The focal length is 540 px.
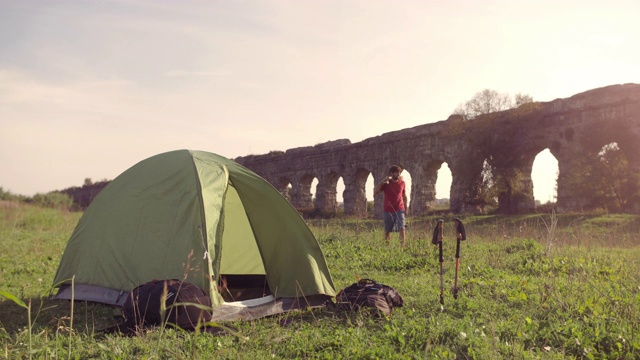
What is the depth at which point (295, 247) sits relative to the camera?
577 cm

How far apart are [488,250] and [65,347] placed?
7.12m

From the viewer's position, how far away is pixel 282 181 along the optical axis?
102 feet

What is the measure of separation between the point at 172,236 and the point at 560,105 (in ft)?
54.3

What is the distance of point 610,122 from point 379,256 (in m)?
12.2

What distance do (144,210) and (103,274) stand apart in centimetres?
79

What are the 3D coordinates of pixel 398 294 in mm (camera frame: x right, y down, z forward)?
(758, 1106, 5211)

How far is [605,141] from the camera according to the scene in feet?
56.6

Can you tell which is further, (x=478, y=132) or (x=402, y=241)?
(x=478, y=132)

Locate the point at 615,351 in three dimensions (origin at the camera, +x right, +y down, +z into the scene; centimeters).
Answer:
(205, 119, 374)

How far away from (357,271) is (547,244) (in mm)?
3112

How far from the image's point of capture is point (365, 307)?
4855 millimetres

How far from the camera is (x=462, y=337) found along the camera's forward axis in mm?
3893

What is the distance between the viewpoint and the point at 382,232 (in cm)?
1195

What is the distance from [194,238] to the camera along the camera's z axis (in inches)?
204

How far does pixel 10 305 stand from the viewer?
5.54 meters

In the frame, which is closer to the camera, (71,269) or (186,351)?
(186,351)

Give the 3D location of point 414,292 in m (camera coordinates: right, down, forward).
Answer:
(1.05, 1.25, 5.97)

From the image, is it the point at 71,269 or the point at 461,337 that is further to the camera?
the point at 71,269

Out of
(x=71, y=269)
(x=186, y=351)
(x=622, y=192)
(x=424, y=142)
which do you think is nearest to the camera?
(x=186, y=351)

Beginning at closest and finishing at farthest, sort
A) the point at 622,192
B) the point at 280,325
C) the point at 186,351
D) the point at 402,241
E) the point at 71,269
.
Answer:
1. the point at 186,351
2. the point at 280,325
3. the point at 71,269
4. the point at 402,241
5. the point at 622,192

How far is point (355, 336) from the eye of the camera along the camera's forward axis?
4133 mm

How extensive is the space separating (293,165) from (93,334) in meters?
26.0
